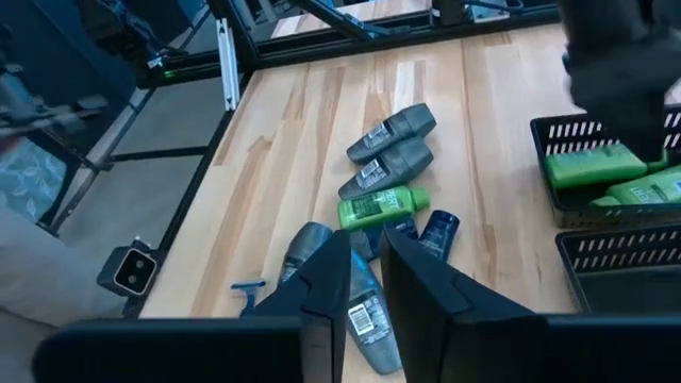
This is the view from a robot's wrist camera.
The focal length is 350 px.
[request] How far from the camera would you say the spot at pixel [444, 294] is? Answer in a sentence.
[reply] In this image, the depth of the spot at pixel [444, 294] is roughly 6.5 cm.
[request] The spot at pixel [427, 207] and the spot at pixel [250, 121]: which is further from the camera? Answer in a sentence.
[reply] Between the spot at pixel [250, 121] and the spot at pixel [427, 207], the one that lies farther from the camera is the spot at pixel [250, 121].
[request] Distance from the spot at pixel [319, 362] to the spot at pixel [427, 207]? Answer in a sentence.
[reply] Taking depth into account, the spot at pixel [427, 207] and the spot at pixel [319, 362] are 34.7 cm apart.
[request] Distance between the spot at pixel [359, 325] and the spot at pixel [444, 294] please
Answer in a sentence.
[reply] The spot at pixel [359, 325] and the spot at pixel [444, 294] are 24.8 cm apart.
[request] Roughly how far is the spot at pixel [251, 284] from the spot at pixel [641, 297] in the actual scene? Answer in a sentence.
[reply] The vector from the spot at pixel [251, 284] to the spot at pixel [641, 297] has a length of 34.7 cm.
[request] Quick one: depth of the spot at pixel [319, 362]? Answer in a sentence.
[reply] The spot at pixel [319, 362] is at a depth of 4.6 cm.
[request] Figure out whether the spot at pixel [359, 325] or the spot at pixel [251, 284] is nearer the camera. Answer in a sentence.
[reply] Of the spot at pixel [251, 284] and the spot at pixel [359, 325], the shallower in depth is the spot at pixel [359, 325].
